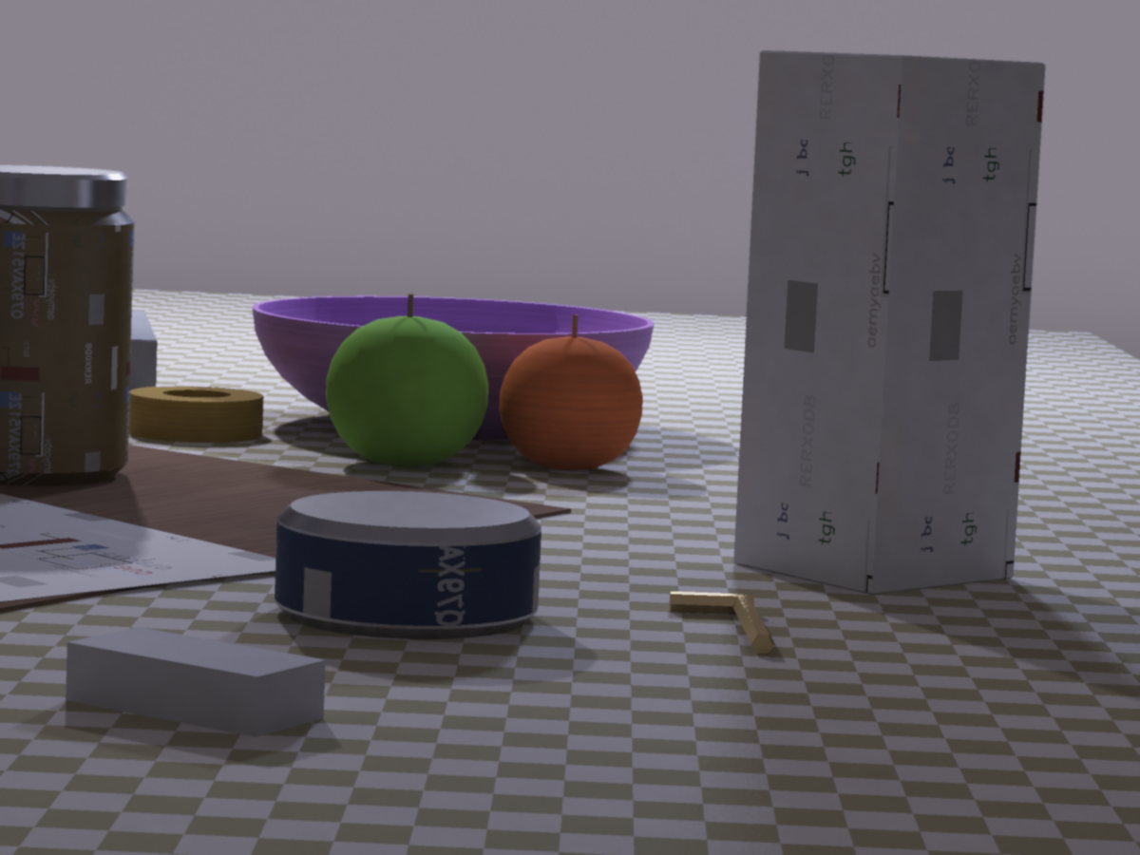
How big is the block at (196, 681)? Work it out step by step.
True size ≈ 7.2 cm
Opposite edges: (66, 659), (323, 704)
Size in the image = √((323 − 66)² + (704 − 659)²) = 261 px
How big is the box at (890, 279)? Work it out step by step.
True size ≈ 18.7 cm
Opposite edges: (874, 594), (902, 55)
Size in the image = √((902 − 874)² + (594 − 55)²) = 540 px
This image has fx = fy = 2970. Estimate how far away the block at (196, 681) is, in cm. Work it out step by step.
Depth = focal length × true size / size in the image = 2970 × 7.2 / 261 = 81.9 cm
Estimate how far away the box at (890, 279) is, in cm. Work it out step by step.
Depth = focal length × true size / size in the image = 2970 × 18.7 / 540 = 102.8 cm
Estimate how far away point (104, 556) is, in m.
1.036
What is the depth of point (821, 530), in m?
1.055
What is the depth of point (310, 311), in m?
1.506
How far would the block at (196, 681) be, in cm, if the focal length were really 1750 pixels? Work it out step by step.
Depth = focal length × true size / size in the image = 1750 × 7.2 / 261 = 48.3 cm
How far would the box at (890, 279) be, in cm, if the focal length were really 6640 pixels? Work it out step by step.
Depth = focal length × true size / size in the image = 6640 × 18.7 / 540 = 229.9 cm
